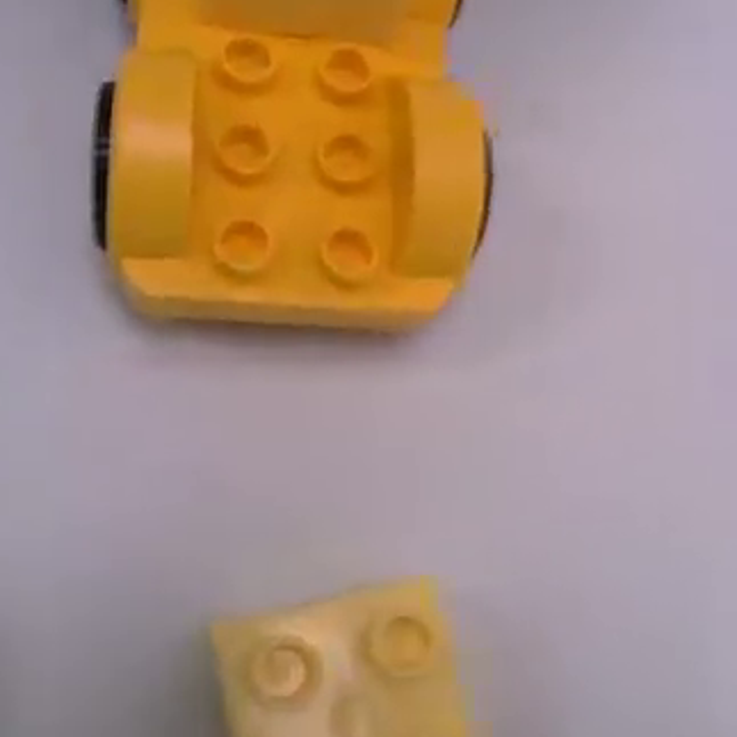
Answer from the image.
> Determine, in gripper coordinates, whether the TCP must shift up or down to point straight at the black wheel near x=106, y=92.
up
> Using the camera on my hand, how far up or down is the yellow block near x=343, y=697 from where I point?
down 0.9 inches
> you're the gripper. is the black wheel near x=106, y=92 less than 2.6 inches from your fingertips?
no
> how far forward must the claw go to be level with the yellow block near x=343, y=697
approx. 0.6 inches
